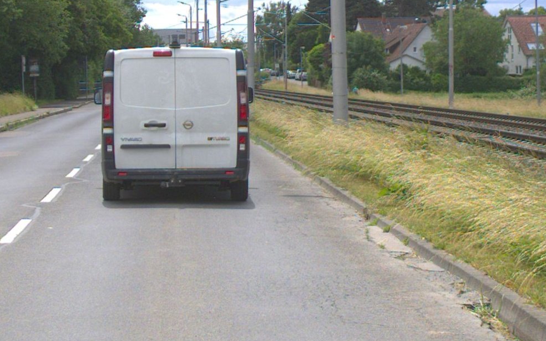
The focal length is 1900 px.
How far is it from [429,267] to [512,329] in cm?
353

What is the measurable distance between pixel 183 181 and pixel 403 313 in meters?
9.80

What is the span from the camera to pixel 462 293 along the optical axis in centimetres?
1405

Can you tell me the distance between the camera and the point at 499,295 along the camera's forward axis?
13171 millimetres

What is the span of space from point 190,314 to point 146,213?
380 inches

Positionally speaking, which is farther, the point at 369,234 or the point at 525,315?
the point at 369,234

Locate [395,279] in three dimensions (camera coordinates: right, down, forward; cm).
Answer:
(96, 85, 1502)

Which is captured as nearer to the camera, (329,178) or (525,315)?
(525,315)

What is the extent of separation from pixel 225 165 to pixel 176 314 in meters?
10.1

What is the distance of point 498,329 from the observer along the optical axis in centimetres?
1237

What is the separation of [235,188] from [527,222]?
10100mm

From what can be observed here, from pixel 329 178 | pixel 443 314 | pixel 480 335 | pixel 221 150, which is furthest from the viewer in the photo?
pixel 329 178

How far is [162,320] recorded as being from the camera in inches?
482

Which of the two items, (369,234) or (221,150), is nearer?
(369,234)

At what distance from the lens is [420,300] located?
1360 centimetres

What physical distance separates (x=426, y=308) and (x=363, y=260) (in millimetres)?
3437

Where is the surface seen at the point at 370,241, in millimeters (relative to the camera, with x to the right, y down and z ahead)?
(953, 691, 18707)

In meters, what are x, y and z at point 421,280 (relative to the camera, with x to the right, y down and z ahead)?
(1.17, 0.86, 15.06)

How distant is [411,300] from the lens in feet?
44.9

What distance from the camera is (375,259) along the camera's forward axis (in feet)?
55.2

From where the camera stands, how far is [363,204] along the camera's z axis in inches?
940

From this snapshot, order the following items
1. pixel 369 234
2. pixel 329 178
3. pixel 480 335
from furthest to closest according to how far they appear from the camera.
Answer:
pixel 329 178, pixel 369 234, pixel 480 335

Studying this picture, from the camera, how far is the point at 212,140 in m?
22.6
